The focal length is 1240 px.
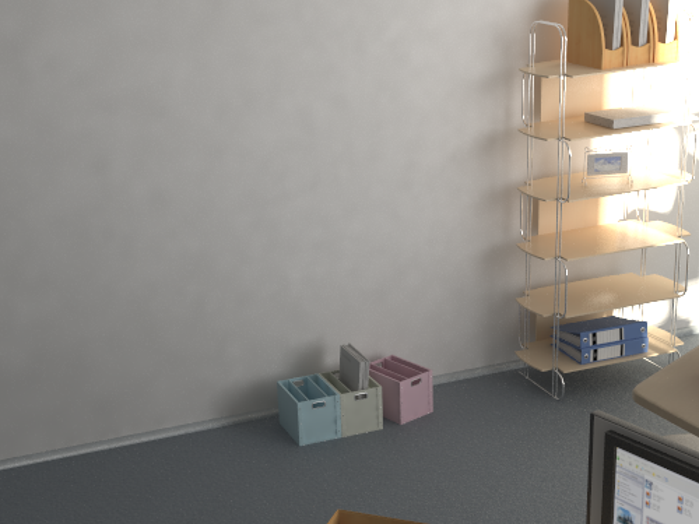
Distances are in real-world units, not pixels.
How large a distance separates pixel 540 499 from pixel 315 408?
98 cm

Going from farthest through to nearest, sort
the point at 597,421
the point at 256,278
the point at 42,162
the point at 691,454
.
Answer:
the point at 256,278
the point at 42,162
the point at 597,421
the point at 691,454

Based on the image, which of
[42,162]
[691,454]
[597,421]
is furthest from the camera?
[42,162]

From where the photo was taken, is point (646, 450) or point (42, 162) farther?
point (42, 162)

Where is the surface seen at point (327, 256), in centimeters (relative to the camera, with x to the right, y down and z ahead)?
(-9, -2, 523)

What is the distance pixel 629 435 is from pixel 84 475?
10.2 feet

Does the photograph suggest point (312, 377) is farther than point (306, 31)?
Yes

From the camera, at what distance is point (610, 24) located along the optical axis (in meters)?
5.06

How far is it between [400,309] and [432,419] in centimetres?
51

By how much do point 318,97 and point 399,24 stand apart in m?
0.44

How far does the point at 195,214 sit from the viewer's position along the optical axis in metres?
4.95

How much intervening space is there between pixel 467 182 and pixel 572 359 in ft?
2.92

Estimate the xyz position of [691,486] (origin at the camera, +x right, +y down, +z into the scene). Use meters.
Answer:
(0.55, 0.37, 2.07)

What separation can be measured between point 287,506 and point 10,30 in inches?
79.8

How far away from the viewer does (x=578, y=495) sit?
15.1 ft

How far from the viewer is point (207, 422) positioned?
5.21m

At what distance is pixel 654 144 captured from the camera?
225 inches

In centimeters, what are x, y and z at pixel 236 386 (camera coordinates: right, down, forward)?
(-48, 53, 524)

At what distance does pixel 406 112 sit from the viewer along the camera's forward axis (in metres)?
5.19

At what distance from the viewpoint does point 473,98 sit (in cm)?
529

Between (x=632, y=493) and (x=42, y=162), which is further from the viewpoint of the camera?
(x=42, y=162)

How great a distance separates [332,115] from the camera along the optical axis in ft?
16.6

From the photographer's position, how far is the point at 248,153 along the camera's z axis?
16.3 ft
